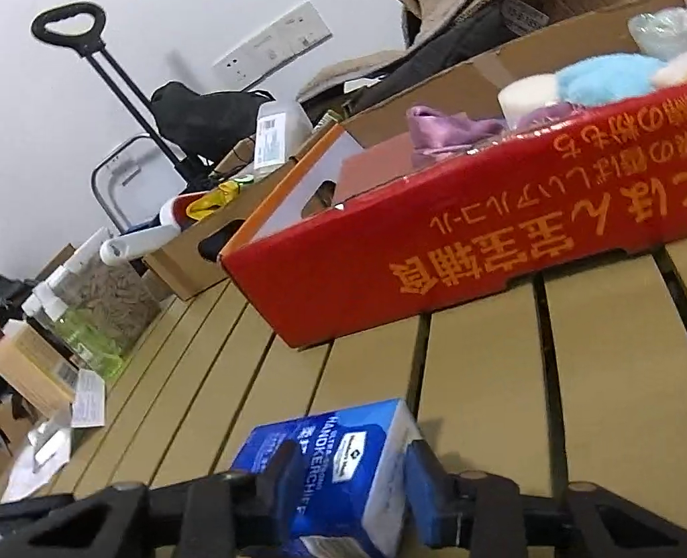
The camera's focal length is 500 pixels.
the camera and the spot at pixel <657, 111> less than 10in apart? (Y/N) Y
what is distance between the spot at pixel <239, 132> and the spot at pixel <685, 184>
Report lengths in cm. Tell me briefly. The distance from the spot at pixel <239, 132> to the spot at pixel <685, 184> is 74.5cm.
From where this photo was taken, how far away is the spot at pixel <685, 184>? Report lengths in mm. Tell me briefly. Relative to the camera, the spot at pixel <685, 184> sits at a depth of 158mm.
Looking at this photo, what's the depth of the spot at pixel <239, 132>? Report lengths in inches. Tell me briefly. The z-distance from the camera to the spot at pixel <239, 132> is 31.7in.
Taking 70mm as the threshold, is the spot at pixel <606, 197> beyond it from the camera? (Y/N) Y
